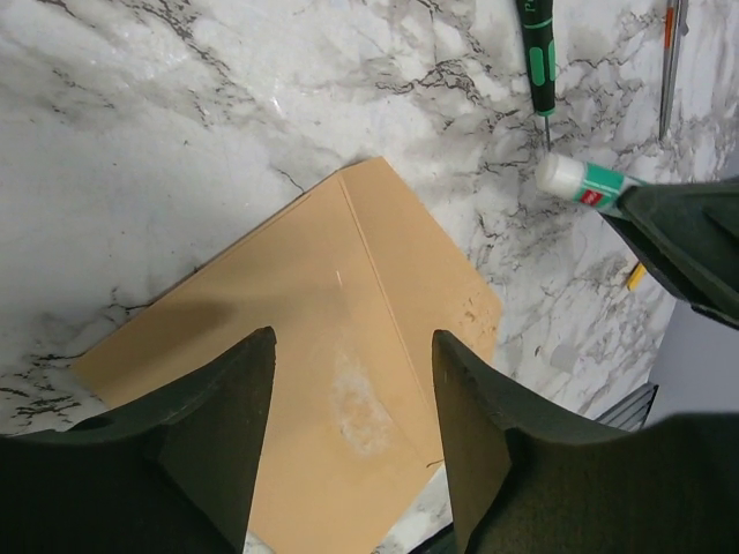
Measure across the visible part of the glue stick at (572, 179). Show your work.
Actual size ≈ 3.9 cm
Endpoints: (537, 168), (620, 195)
Size in the image = √((620 - 537)² + (195 - 168)²) = 87 px
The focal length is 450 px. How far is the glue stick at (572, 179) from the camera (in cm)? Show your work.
Depth = focal length × actual size / size in the image = 450 × 3.9 / 87 = 20.2 cm
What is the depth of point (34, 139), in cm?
10.9
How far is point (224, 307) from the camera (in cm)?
15.7
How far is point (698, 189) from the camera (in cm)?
20.1
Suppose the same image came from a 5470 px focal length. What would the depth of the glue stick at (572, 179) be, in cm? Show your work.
Depth = focal length × actual size / size in the image = 5470 × 3.9 / 87 = 245.2 cm
